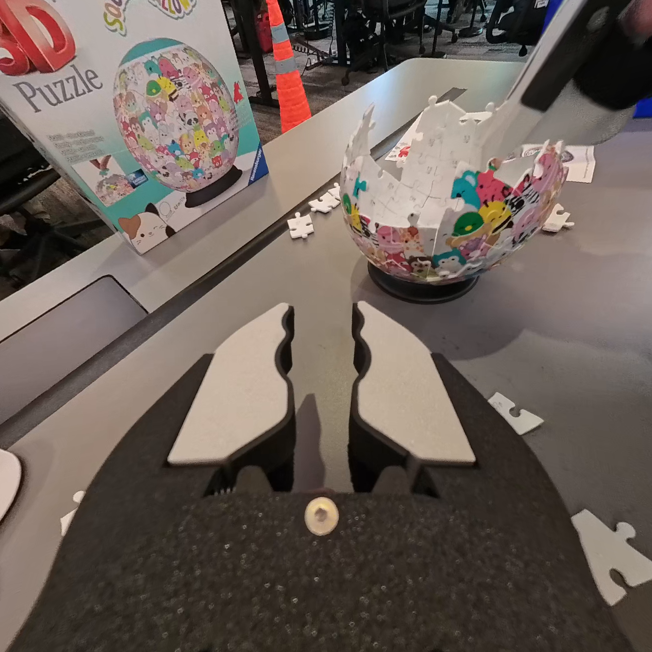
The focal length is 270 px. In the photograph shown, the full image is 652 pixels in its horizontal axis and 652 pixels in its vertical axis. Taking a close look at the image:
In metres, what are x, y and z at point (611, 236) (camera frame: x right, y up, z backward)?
(0.235, 0.074, -0.225)

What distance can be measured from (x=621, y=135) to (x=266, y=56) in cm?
467.7

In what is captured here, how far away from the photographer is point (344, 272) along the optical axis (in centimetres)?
24.2

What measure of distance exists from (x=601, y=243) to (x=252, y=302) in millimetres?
292

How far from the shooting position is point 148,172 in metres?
0.263

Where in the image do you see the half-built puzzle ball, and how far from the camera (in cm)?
(458, 218), 13.3 cm

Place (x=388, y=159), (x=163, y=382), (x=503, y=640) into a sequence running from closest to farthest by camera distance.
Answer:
(x=503, y=640)
(x=163, y=382)
(x=388, y=159)

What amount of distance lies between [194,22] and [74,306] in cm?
27.4

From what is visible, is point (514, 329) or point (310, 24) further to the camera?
point (310, 24)

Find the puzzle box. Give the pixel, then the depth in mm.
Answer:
(141, 123), 241 mm

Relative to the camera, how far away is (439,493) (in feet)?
0.184

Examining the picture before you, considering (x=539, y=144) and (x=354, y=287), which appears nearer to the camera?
(x=539, y=144)

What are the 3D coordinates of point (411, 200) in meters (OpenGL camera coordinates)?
(0.045, 0.066, -0.143)

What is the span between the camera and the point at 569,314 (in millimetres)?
190

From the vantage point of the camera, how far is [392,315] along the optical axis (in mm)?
209

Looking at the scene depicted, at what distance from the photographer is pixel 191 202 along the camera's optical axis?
1.006 ft

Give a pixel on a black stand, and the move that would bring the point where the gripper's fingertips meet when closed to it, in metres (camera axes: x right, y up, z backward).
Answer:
(423, 292), offset (0.076, 0.016, -0.067)

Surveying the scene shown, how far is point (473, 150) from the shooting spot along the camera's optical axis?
0.198 meters

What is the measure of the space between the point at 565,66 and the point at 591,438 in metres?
0.184

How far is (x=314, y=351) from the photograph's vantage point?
0.201 metres
